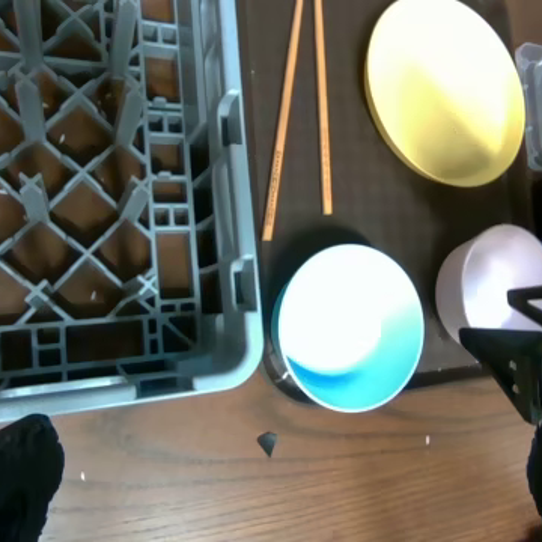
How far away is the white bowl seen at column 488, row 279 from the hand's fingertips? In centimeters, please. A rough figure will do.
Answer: 38 centimeters
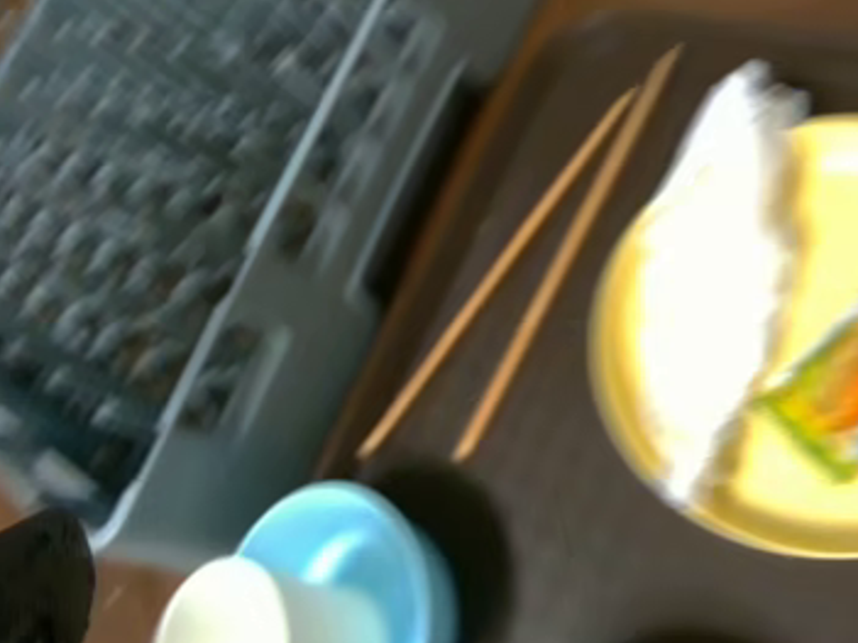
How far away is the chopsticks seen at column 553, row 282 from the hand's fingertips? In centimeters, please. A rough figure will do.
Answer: 32 centimeters
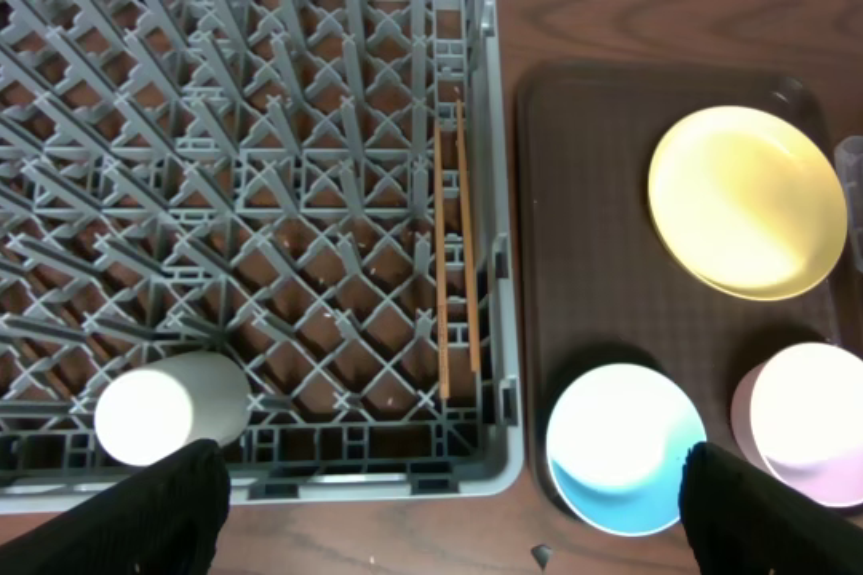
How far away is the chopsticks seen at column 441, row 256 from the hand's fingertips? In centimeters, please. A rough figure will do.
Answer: 34 centimeters
